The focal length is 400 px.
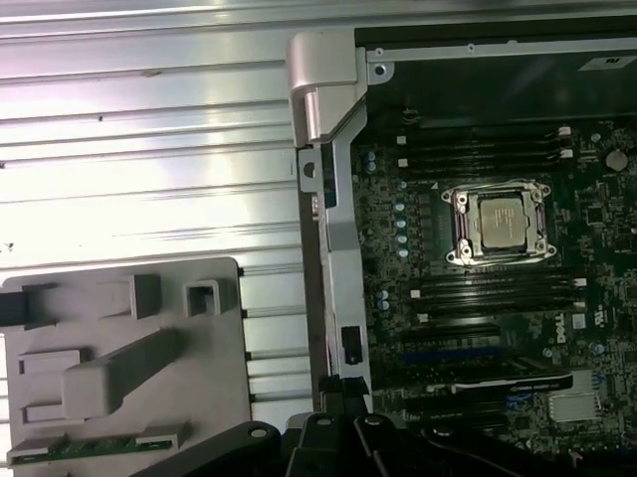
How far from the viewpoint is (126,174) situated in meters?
0.37

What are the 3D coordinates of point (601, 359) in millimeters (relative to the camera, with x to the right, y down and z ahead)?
(260, 106, 357)

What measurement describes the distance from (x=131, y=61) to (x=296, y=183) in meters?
0.20

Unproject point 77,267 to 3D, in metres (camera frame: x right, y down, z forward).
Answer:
(-0.227, 0.023, 0.368)

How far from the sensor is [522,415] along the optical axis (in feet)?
1.16

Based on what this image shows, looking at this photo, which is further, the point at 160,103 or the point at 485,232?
the point at 160,103

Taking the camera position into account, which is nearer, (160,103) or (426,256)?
(426,256)

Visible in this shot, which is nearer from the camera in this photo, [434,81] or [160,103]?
[434,81]

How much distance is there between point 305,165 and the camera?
224 mm

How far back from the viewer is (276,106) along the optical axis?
37.8 cm

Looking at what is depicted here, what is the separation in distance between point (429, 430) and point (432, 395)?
0.20m

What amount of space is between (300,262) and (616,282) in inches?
11.57

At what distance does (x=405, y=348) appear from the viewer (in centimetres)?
35.2

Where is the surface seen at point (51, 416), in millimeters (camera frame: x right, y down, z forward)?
(-238, 155, 347)

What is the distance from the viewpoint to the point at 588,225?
0.36m

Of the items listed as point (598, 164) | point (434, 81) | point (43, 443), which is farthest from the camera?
point (598, 164)

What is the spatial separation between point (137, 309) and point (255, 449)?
0.26 m

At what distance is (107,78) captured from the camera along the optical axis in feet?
1.23

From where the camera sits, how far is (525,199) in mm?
354

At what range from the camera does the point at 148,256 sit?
1.215 feet

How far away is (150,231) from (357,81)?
252 mm

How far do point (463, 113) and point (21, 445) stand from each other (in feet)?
1.59

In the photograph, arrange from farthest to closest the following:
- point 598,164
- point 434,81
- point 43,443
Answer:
1. point 598,164
2. point 43,443
3. point 434,81
